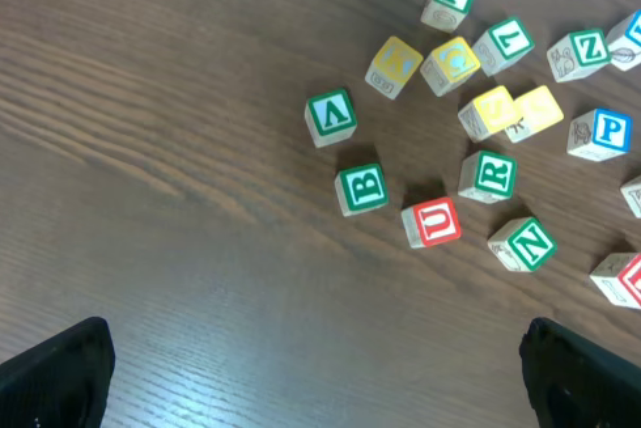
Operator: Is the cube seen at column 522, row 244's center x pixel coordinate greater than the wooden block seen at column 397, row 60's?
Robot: Yes
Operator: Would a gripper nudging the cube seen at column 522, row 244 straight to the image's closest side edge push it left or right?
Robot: Right
